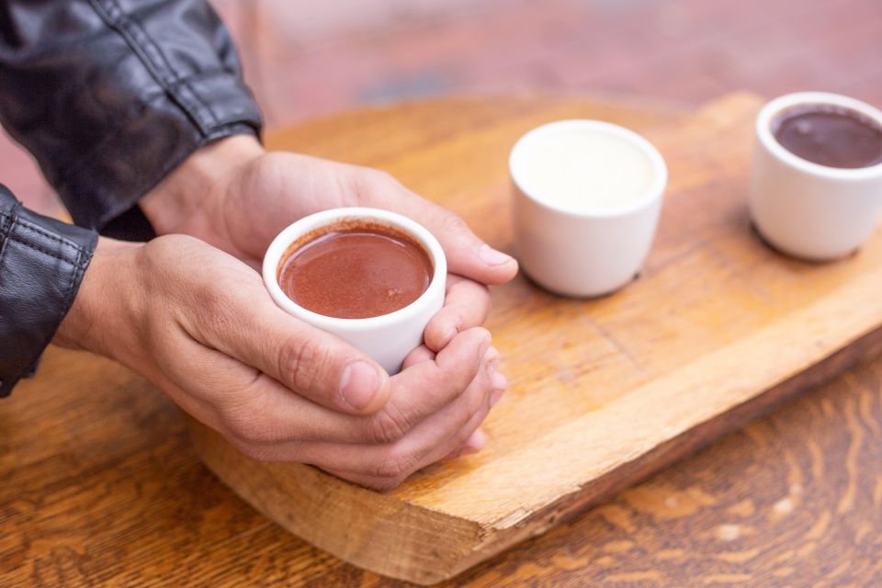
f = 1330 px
real length of the dark chocolate drink at column 356, row 272? I need it in m.
0.055
What does the small espresso cup at column 369, row 329 measure across? I need it in m.
0.060
The dark chocolate drink at column 356, row 272 or the leather jacket cuff at column 152, row 156: which one is nearer the camera?
dark chocolate drink
narrower than 0.029 meters, the white cup with dark chocolate at column 360, row 279? Write 1 for yes and 0 for no.
0
Do you know how wide the creamy white drink at column 584, row 205 is? I need it in m.
0.060
What's the z-distance of the small espresso cup at column 369, row 329 from the camera? I need it in m.
0.444
